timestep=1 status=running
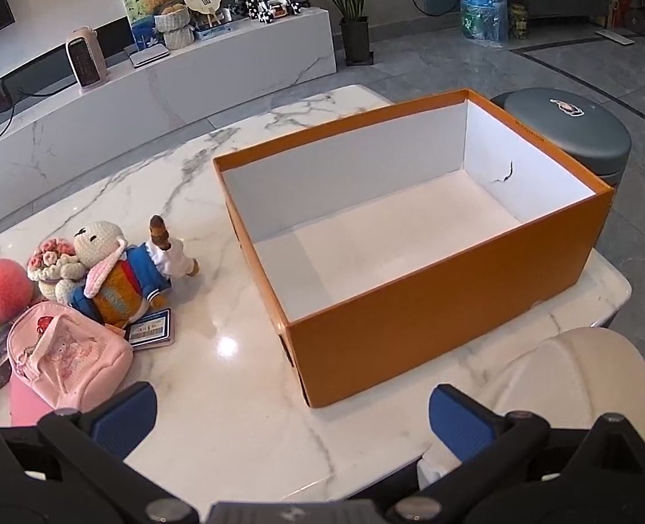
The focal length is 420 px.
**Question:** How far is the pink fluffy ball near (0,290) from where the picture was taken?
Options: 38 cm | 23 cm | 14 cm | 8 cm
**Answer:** 38 cm

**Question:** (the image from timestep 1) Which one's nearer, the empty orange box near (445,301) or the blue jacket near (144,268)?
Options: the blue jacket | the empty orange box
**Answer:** the empty orange box

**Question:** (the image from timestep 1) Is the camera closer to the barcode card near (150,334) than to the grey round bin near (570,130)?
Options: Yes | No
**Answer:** Yes

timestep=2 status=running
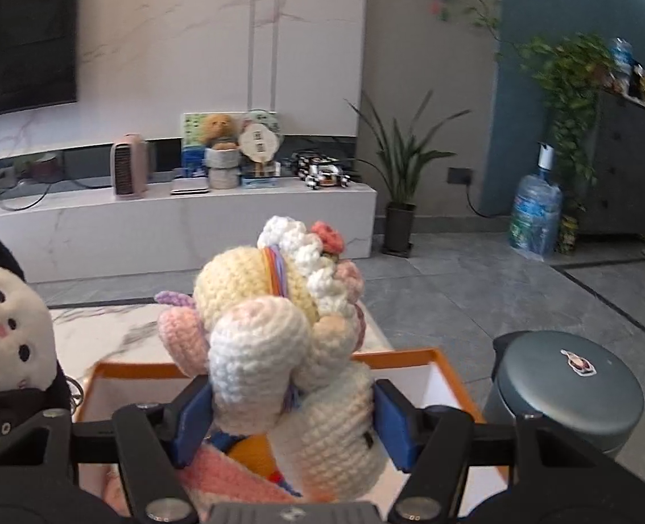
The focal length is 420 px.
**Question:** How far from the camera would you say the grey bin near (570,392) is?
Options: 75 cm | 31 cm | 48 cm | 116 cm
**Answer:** 48 cm

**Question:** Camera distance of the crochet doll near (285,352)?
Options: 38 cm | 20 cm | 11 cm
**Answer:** 11 cm

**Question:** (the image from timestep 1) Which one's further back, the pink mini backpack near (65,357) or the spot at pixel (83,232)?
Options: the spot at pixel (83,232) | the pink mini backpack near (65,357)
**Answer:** the spot at pixel (83,232)

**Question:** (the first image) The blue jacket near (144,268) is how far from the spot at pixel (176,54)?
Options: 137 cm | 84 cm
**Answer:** 137 cm

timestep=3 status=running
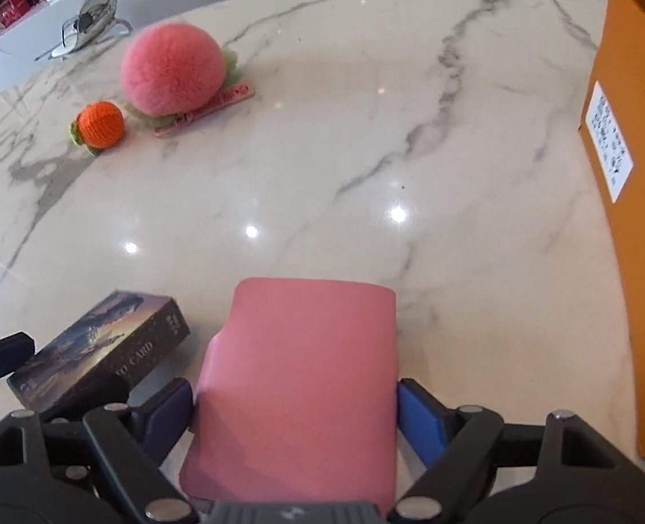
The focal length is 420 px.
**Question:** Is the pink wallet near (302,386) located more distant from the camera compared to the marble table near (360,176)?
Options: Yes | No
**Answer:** No

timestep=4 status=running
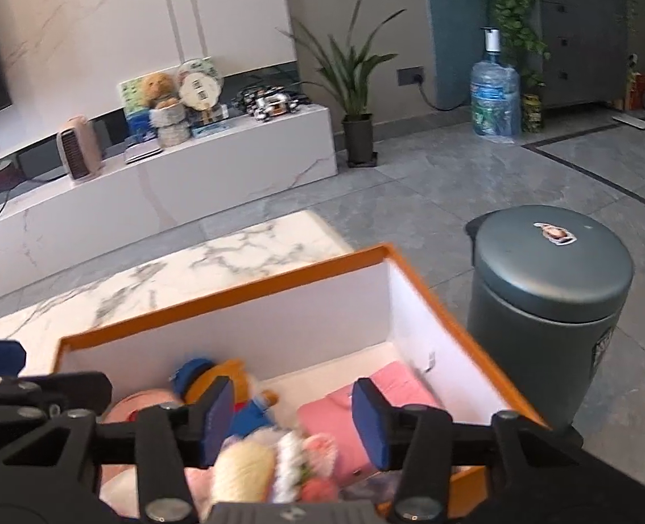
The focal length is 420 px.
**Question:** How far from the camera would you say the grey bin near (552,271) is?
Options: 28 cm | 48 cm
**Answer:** 48 cm

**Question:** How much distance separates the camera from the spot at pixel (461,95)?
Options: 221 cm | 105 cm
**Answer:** 221 cm

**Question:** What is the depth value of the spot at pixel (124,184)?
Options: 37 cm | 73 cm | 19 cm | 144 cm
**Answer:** 144 cm

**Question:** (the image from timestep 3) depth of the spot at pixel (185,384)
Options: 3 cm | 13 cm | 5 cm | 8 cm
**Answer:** 13 cm

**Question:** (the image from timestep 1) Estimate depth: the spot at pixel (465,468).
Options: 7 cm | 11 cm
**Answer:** 7 cm

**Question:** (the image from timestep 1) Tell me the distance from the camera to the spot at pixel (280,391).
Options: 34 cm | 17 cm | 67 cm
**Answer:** 34 cm

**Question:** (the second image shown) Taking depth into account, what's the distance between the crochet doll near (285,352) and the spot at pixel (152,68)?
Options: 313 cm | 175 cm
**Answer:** 175 cm

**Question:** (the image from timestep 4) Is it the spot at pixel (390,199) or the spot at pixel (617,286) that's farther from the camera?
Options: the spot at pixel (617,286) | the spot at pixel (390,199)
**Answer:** the spot at pixel (390,199)

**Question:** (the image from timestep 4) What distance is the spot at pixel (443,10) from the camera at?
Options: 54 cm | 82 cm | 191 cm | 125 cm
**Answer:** 191 cm

